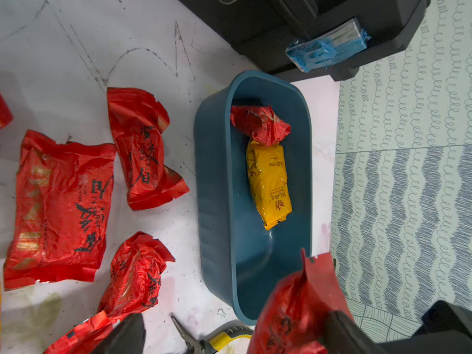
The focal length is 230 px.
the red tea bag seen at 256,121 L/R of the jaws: Right
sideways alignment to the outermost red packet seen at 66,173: Left 11.0 cm
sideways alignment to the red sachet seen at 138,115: Left 7.4 cm
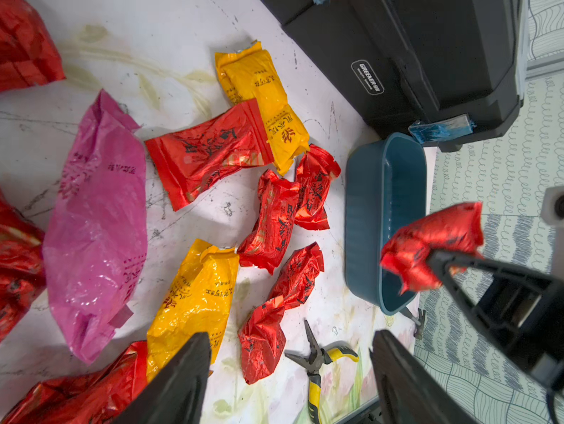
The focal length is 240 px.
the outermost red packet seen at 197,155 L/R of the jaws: Left
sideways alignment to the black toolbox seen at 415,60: Right 13.1 cm
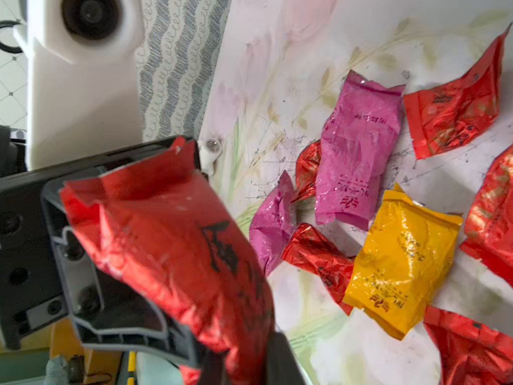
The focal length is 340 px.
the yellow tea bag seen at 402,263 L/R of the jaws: Right
